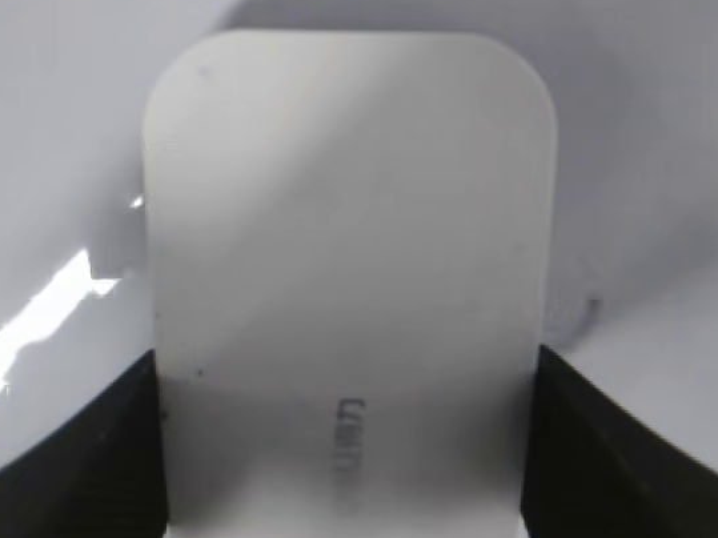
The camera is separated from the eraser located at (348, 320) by 10.4 centimetres.
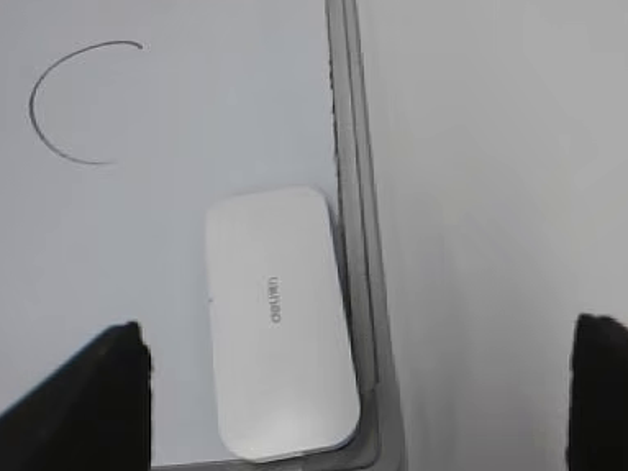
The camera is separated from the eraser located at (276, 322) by 34.3 centimetres.
